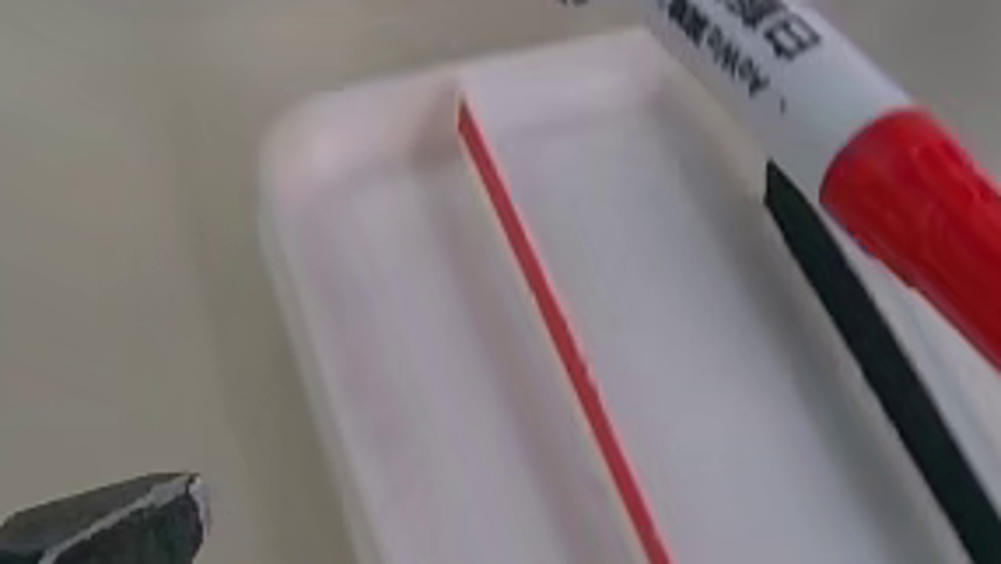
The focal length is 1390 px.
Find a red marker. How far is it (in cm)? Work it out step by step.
Location: (827, 117)
Opposite edges: (757, 142), (848, 45)
Span in the image = sqrt((848 - 757)**2 + (142 - 45)**2) = 133 px
Real span ~ 1.5 cm
Depth = focal length * real span / span in the image = 1390 * 1.5 / 133 = 15.7 cm
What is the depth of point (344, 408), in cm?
21.4
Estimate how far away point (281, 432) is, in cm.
21.5
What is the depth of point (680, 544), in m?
0.203
